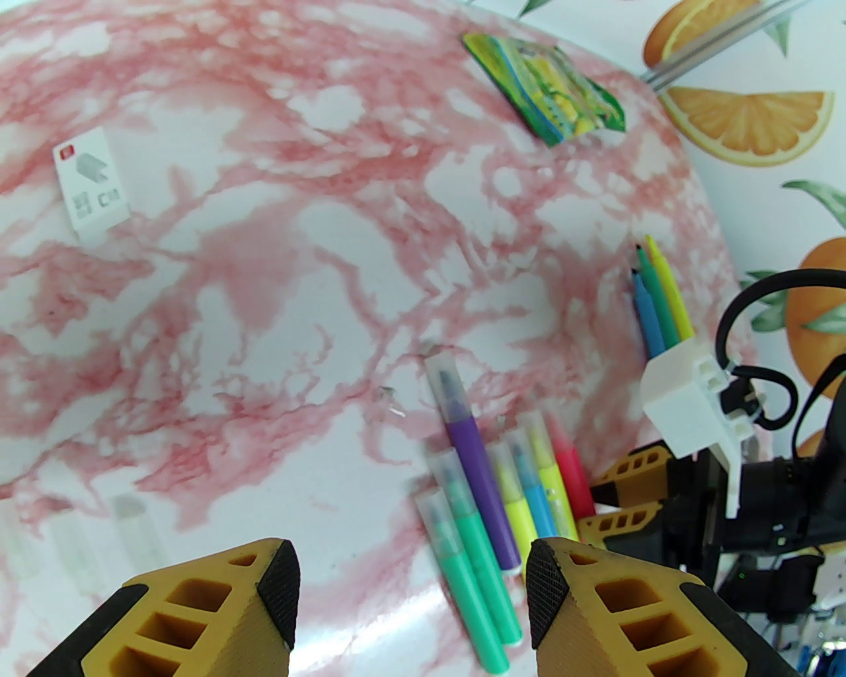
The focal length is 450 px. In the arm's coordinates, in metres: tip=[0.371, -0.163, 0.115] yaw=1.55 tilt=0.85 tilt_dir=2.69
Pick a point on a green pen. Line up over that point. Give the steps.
Green pen: pixel (445, 464)
Spot straight below the gripper: (281, 505)
Offset right in the picture ≈ 0.082 m
Offset up in the picture ≈ 0.020 m
Picture right, in the arm's axes = (cos(yaw), sin(yaw)) = (cos(1.55), sin(1.55)) = (0.021, 1.000)
Picture up, in the arm's axes = (-sin(yaw), cos(yaw)) = (-1.000, 0.021)
Move = offset right × picture right + offset up × picture up = 0.082 × (0.021, 1.000) + 0.020 × (-1.000, 0.021) = (-0.018, 0.082) m
Goal = tip + move = (0.371, -0.163) + (-0.018, 0.082) = (0.353, -0.081) m
Distance to move = √((-0.018)² + 0.082²) = 0.084 m
Lined up already (within 0.02 m)? 0.084 ≥ 0.02, so no
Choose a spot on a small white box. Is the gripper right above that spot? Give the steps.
Small white box: pixel (92, 189)
Spot straight below the gripper: (281, 505)
Offset right in the picture ≈ -0.110 m
Offset up in the picture ≈ 0.131 m
Picture right, in the arm's axes = (cos(yaw), sin(yaw)) = (cos(1.55), sin(1.55)) = (0.021, 1.000)
Picture up, in the arm's axes = (-sin(yaw), cos(yaw)) = (-1.000, 0.021)
Move = offset right × picture right + offset up × picture up = -0.110 × (0.021, 1.000) + 0.131 × (-1.000, 0.021) = (-0.133, -0.107) m
Goal = tip + move = (0.371, -0.163) + (-0.133, -0.107) = (0.238, -0.270) m
Distance to move = √((-0.133)² + (-0.107)²) = 0.171 m
Lined up (within 0.02 m)? 0.171 ≥ 0.02, so no
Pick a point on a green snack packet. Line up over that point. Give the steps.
Green snack packet: pixel (562, 104)
Spot straight below the gripper: (281, 505)
Offset right in the picture ≈ 0.198 m
Offset up in the picture ≈ 0.305 m
Picture right, in the arm's axes = (cos(yaw), sin(yaw)) = (cos(1.55), sin(1.55)) = (0.021, 1.000)
Picture up, in the arm's axes = (-sin(yaw), cos(yaw)) = (-1.000, 0.021)
Move = offset right × picture right + offset up × picture up = 0.198 × (0.021, 1.000) + 0.305 × (-1.000, 0.021) = (-0.301, 0.204) m
Goal = tip + move = (0.371, -0.163) + (-0.301, 0.204) = (0.070, 0.041) m
Distance to move = √((-0.301)² + 0.204²) = 0.364 m
Lined up already (within 0.02 m)? 0.364 ≥ 0.02, so no
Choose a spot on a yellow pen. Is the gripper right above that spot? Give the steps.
Yellow pen: pixel (668, 283)
Spot straight below the gripper: (281, 505)
Offset right in the picture ≈ 0.338 m
Offset up in the picture ≈ 0.173 m
Picture right, in the arm's axes = (cos(yaw), sin(yaw)) = (cos(1.55), sin(1.55)) = (0.021, 1.000)
Picture up, in the arm's axes = (-sin(yaw), cos(yaw)) = (-1.000, 0.021)
Move = offset right × picture right + offset up × picture up = 0.338 × (0.021, 1.000) + 0.173 × (-1.000, 0.021) = (-0.166, 0.342) m
Goal = tip + move = (0.371, -0.163) + (-0.166, 0.342) = (0.205, 0.179) m
Distance to move = √((-0.166)² + 0.342²) = 0.380 m
Lined up (within 0.02 m)? 0.380 ≥ 0.02, so no
